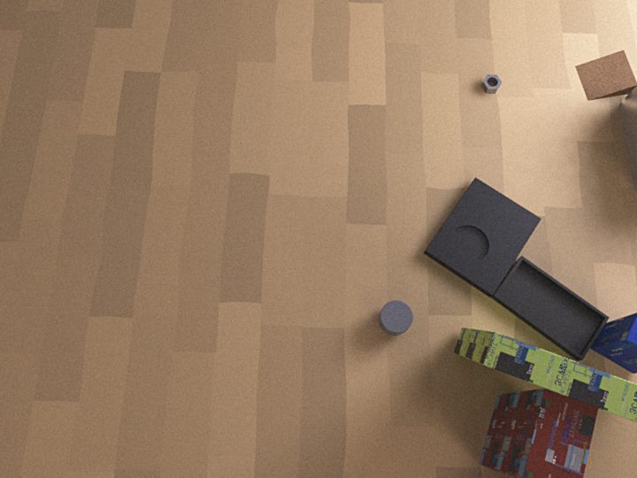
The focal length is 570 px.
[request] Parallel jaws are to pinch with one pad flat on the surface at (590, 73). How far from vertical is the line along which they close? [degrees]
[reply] 21°.
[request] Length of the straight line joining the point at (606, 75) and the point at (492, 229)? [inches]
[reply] 9.6 in.
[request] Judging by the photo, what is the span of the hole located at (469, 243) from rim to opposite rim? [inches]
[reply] 1.6 in.
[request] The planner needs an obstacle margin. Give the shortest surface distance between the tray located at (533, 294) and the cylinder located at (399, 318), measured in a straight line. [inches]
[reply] 3.5 in.
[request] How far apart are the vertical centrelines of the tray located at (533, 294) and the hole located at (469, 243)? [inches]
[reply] 4.1 in.
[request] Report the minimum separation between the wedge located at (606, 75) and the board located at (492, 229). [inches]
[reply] 6.6 in.
